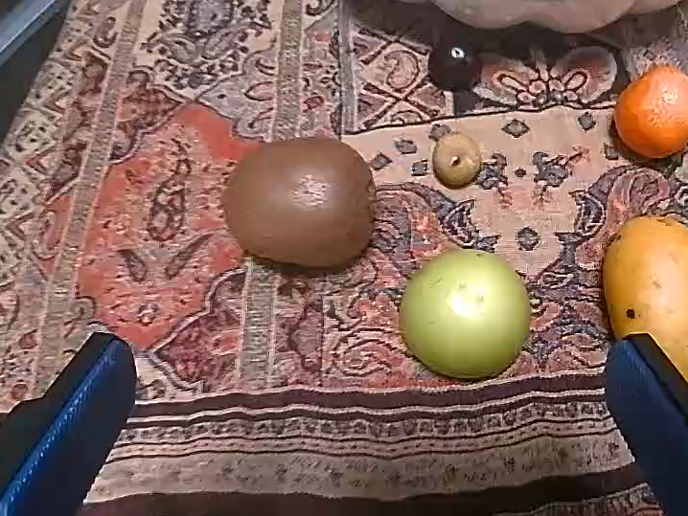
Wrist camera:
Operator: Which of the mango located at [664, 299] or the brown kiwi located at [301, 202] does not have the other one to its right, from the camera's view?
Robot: the mango
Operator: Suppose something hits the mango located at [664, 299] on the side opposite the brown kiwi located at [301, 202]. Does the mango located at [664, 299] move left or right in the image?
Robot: left
